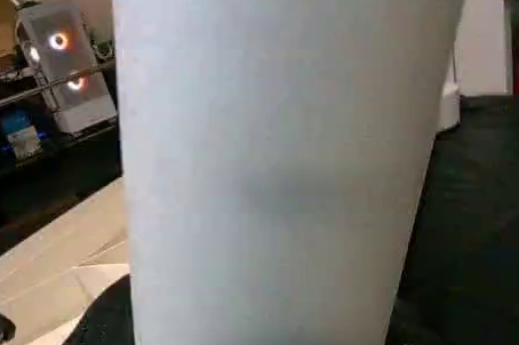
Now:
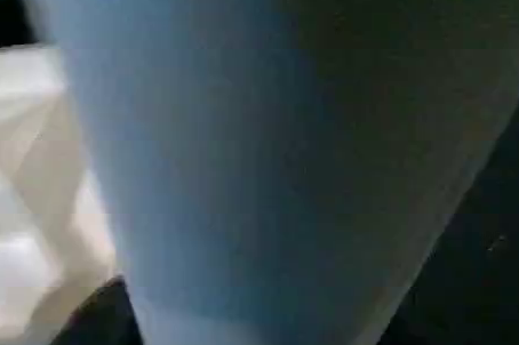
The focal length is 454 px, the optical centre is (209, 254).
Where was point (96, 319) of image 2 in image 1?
on the gripper
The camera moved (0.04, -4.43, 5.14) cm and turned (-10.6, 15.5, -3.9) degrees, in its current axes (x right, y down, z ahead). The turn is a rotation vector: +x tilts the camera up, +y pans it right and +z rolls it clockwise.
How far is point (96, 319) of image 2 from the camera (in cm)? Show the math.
Same point in image 1: it moves with the camera, so can't triangulate
Depth by eye: about 7.6 cm
